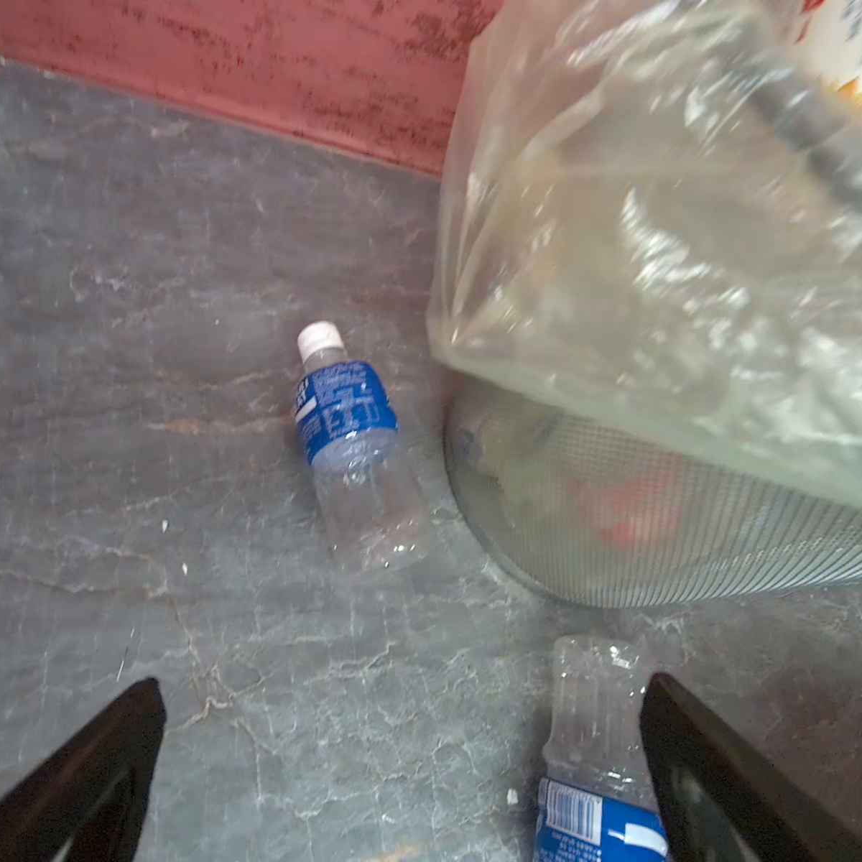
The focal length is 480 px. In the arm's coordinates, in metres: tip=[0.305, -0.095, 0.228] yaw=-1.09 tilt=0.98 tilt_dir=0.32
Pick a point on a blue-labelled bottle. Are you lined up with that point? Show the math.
Blue-labelled bottle: at (375, 513)
Going straight down, the gripper lands at: (312, 704)
Error right in the picture ~ 0.034 m
Error up in the picture ~ 0.110 m
Picture right, in the arm's axes = (cos(yaw), sin(yaw)) = (cos(-1.09), sin(-1.09)) = (0.462, -0.887)
Picture up, in the arm's axes = (-sin(yaw), cos(yaw)) = (0.887, 0.462)
Move = error right * picture right + error up * picture up = 0.034 * (0.462, -0.887) + 0.110 * (0.887, 0.462) = (0.113, 0.021) m
Goal = tip + move = (0.305, -0.095) + (0.113, 0.021) = (0.418, -0.074) m
Distance to move = sqrt(0.113**2 + 0.021**2) = 0.115 m
Lined up (within 0.02 m)? 0.115 >= 0.02, so no
